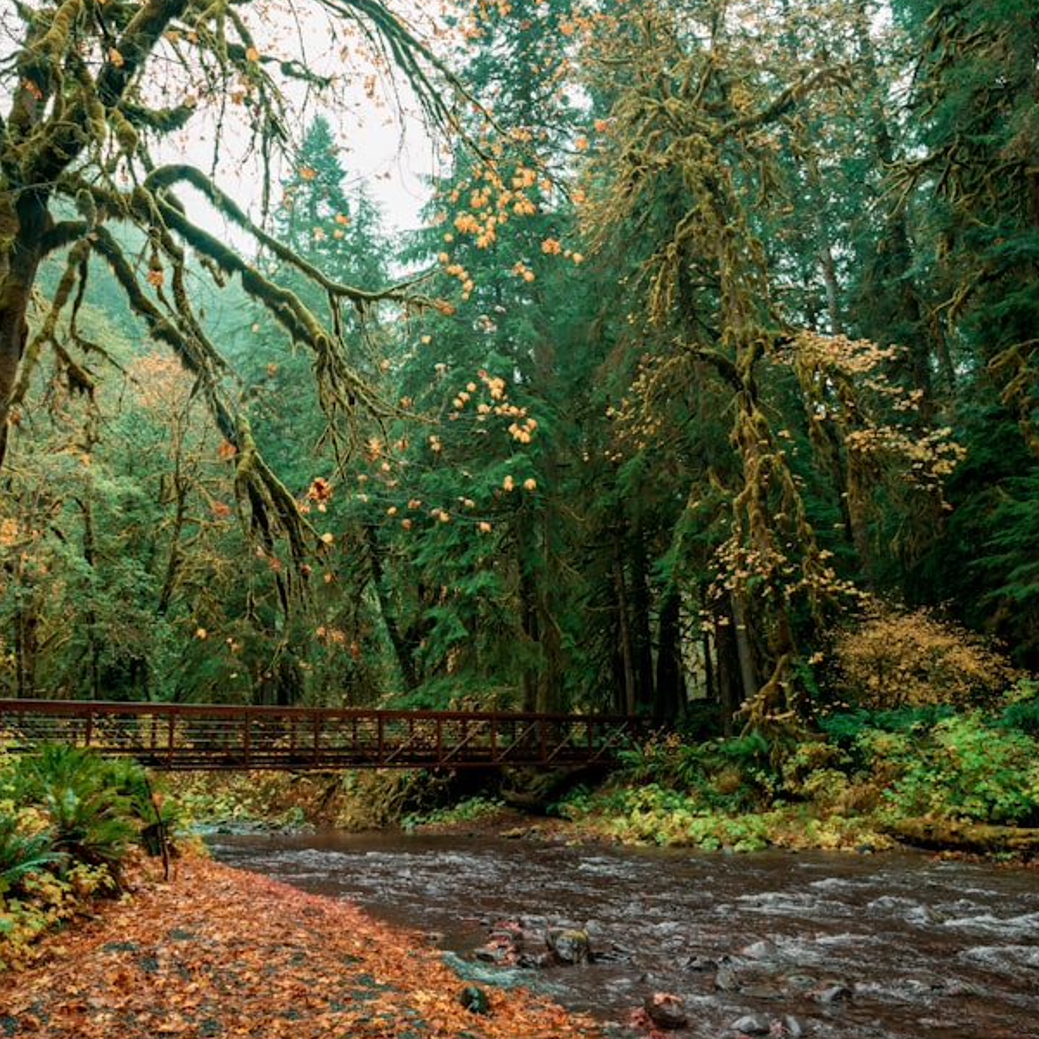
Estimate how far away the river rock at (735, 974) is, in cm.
555.9
